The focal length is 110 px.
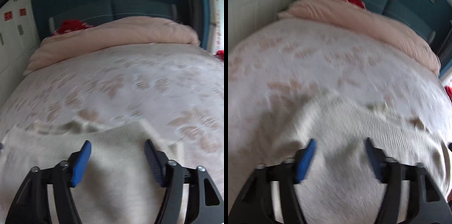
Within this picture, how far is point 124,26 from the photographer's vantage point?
2.221 ft

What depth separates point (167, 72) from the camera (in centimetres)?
37.1

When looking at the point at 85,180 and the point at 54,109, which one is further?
the point at 54,109

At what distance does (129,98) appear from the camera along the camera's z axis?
289 mm

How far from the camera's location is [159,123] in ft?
0.728

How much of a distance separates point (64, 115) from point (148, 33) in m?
0.927

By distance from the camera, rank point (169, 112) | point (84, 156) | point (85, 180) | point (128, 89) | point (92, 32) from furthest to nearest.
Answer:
point (92, 32) > point (128, 89) > point (169, 112) > point (85, 180) > point (84, 156)

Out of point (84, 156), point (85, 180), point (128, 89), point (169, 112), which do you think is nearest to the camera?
point (84, 156)

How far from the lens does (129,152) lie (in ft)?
0.510

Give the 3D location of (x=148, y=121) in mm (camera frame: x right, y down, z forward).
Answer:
(83, 22, 229)

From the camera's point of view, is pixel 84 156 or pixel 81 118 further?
pixel 81 118

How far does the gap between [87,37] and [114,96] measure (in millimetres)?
647

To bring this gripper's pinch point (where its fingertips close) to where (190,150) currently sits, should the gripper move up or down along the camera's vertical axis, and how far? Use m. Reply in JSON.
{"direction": "down", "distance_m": 0.038}

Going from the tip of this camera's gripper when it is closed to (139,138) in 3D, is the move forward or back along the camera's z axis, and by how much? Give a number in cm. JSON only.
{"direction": "forward", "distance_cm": 4.0}

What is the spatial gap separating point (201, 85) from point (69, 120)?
0.479 meters

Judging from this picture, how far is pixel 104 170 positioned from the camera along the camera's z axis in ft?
0.457

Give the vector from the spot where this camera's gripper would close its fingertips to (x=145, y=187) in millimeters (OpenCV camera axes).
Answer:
(36, 63, -15)

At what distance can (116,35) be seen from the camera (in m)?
0.675

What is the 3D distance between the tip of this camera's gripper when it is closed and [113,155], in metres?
0.039

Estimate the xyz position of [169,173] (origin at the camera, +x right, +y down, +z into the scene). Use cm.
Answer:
(4.3, 4.6, 6.3)

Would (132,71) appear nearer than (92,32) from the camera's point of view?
Yes

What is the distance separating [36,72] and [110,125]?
0.764m

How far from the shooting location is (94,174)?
13.6 centimetres

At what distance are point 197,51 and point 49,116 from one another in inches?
42.66

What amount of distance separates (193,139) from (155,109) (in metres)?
0.120

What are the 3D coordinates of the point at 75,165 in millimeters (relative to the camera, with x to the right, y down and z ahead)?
(-29, 42, 73)

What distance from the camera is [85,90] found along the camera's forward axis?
1.138 feet
